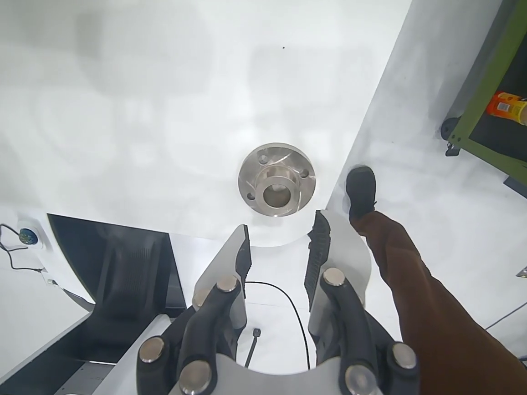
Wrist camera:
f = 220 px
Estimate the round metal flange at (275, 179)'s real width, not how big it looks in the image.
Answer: 5.6 cm
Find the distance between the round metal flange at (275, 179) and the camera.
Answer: 14.3 cm
